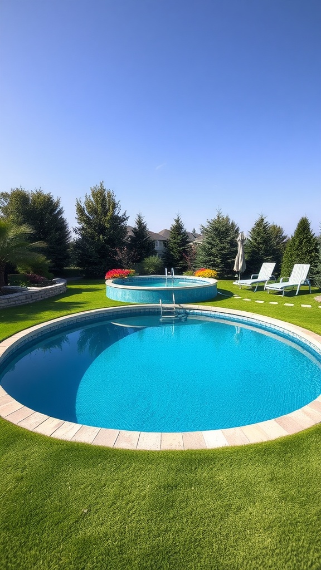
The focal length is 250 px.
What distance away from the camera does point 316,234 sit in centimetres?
1393

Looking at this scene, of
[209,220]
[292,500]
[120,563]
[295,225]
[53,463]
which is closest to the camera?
[120,563]

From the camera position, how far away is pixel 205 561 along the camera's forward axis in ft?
5.62

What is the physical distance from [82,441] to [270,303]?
29.7 ft

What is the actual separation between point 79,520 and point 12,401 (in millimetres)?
2477

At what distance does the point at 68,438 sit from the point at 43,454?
12.4 inches

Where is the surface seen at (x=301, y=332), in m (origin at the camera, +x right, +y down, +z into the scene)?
(3.71, 1.26, 6.57)

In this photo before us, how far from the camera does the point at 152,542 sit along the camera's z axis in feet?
5.97

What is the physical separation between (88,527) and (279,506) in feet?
5.11

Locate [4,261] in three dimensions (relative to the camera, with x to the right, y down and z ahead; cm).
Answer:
(-697, -103, 1110)

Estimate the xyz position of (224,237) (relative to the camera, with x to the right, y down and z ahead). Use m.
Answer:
(4.72, -3.53, 18.44)

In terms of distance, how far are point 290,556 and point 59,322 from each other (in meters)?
7.46

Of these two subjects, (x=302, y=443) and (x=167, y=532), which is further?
(x=302, y=443)

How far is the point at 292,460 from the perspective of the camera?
2.57 m

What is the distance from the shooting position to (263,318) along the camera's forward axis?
7.95 m

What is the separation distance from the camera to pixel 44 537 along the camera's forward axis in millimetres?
1865

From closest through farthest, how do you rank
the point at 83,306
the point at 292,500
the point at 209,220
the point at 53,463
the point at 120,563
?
the point at 120,563 → the point at 292,500 → the point at 53,463 → the point at 83,306 → the point at 209,220

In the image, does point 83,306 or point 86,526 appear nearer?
point 86,526

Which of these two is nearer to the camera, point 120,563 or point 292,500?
point 120,563

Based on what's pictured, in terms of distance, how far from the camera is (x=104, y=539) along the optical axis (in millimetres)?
1846

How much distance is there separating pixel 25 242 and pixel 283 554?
511 inches

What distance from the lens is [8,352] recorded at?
18.4 feet

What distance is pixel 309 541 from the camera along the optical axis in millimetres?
1824
